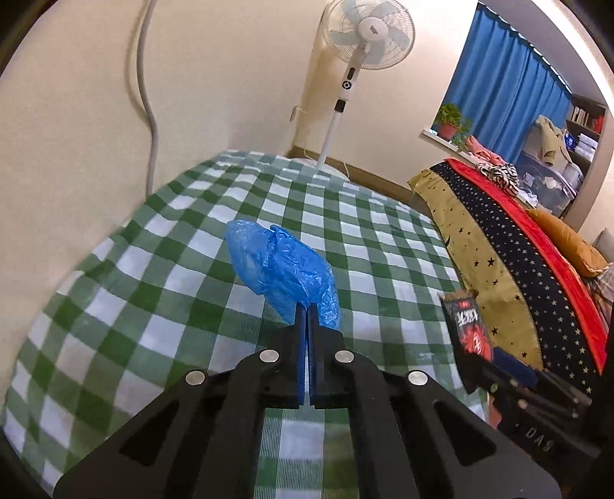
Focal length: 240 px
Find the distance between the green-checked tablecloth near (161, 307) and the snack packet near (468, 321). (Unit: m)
0.253 m

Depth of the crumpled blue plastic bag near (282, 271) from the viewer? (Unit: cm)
12.5 cm

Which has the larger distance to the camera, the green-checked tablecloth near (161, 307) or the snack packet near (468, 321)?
the green-checked tablecloth

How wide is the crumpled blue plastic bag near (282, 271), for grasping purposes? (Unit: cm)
4.1 cm

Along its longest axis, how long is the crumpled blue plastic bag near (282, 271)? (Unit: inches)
3.6 in

